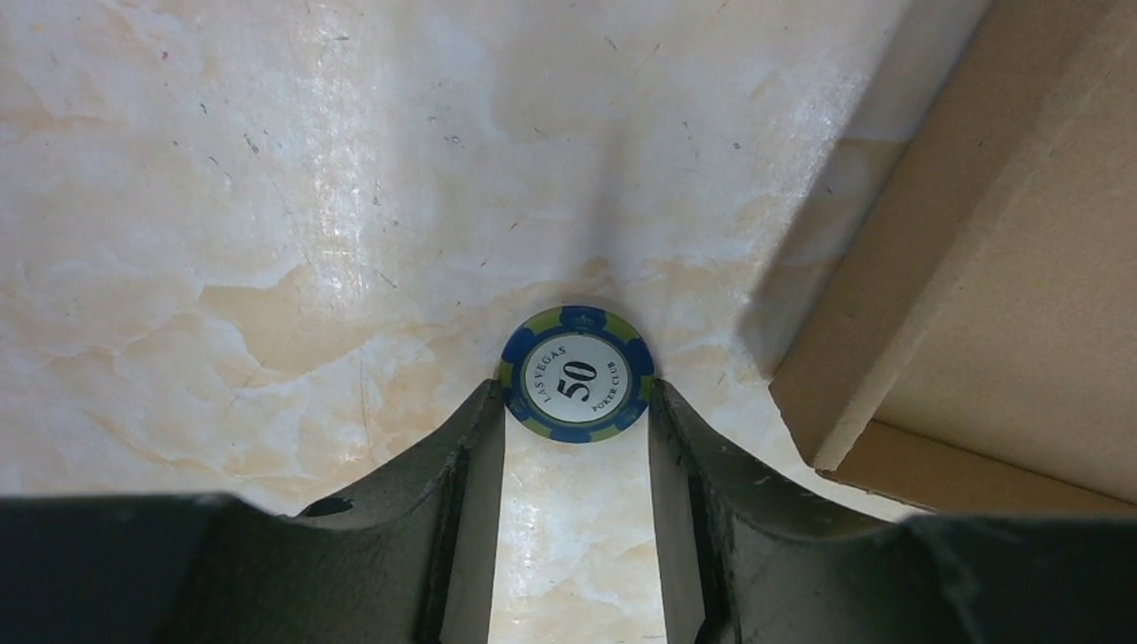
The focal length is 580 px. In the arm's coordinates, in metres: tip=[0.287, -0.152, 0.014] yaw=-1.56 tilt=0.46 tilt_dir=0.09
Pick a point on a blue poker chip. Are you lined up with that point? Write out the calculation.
Blue poker chip: at (578, 368)
Going straight down, the gripper lands at: (577, 397)
Error right in the picture ≈ 0.000 m
Error up in the picture ≈ 0.009 m
Picture right, in the arm's axes = (cos(yaw), sin(yaw)) = (cos(-1.56), sin(-1.56)) = (0.011, -1.000)
Picture up, in the arm's axes = (-sin(yaw), cos(yaw)) = (1.000, 0.011)
Move = error right × picture right + error up × picture up = 0.000 × (0.011, -1.000) + 0.009 × (1.000, 0.011) = (0.009, 0.000) m
Target = tip + move = (0.287, -0.152) + (0.009, 0.000) = (0.296, -0.152) m
Length of the move = √(0.009² + 0.000²) = 0.009 m
Lined up (within 0.02 m)? 0.009 < 0.02, so yes
